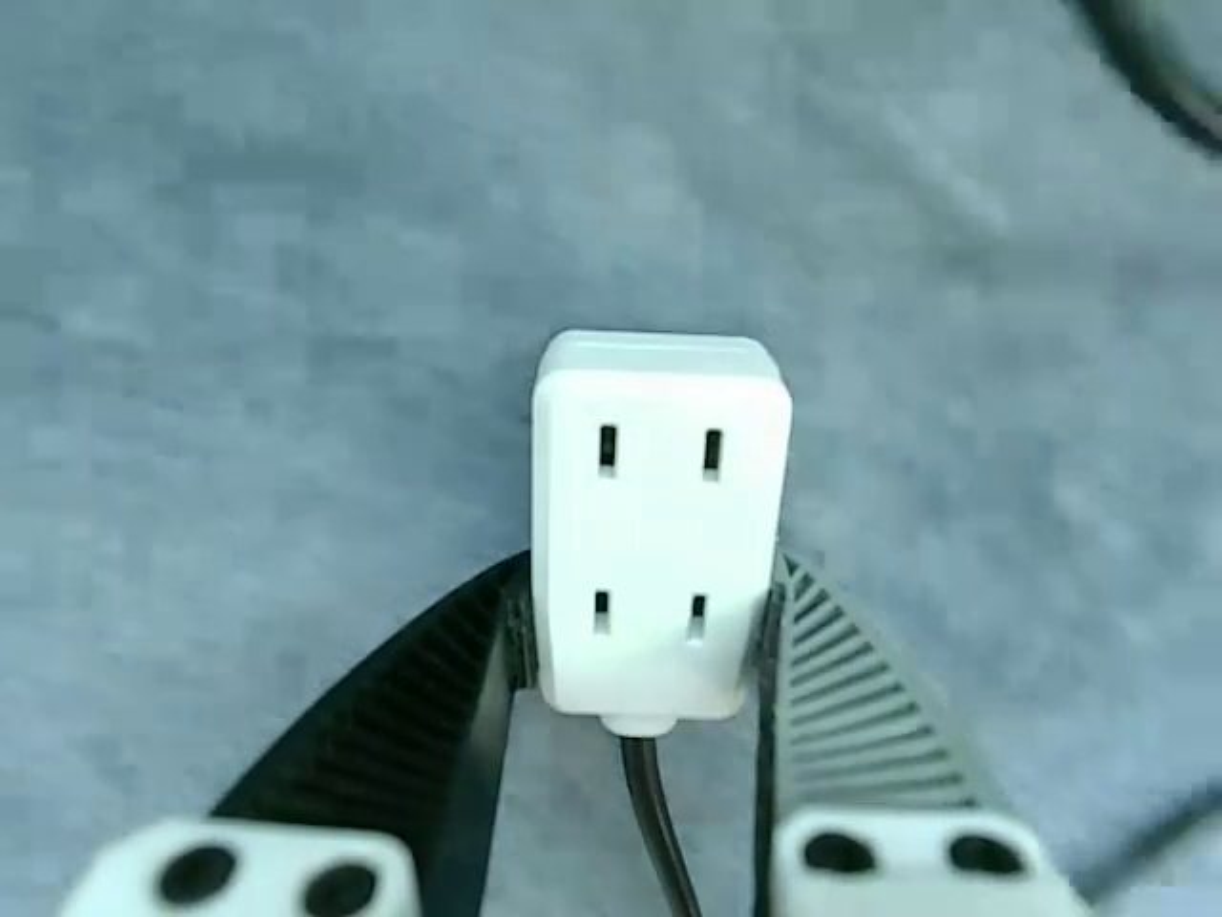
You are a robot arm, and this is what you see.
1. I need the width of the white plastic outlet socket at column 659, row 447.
Something like 31 millimetres.
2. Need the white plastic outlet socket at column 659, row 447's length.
Estimated 58 millimetres.
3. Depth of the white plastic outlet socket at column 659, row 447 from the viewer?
The white plastic outlet socket at column 659, row 447 sits about 106 millimetres away.
